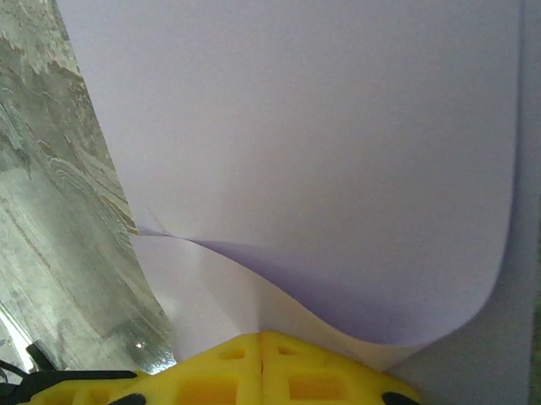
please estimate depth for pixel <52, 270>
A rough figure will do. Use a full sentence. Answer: In camera coordinates, pixel <52, 270> has a depth of 22 centimeters.
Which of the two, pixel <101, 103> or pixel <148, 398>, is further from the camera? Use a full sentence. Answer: Out of pixel <101, 103> and pixel <148, 398>, the one further from the camera is pixel <101, 103>.
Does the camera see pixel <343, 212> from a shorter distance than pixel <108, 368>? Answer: Yes
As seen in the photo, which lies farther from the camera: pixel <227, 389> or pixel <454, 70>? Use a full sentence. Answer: Of pixel <227, 389> and pixel <454, 70>, the one with the larger depth is pixel <227, 389>.
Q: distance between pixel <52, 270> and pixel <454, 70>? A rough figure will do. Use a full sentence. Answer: A straight line from pixel <52, 270> to pixel <454, 70> would be 24 centimeters long.
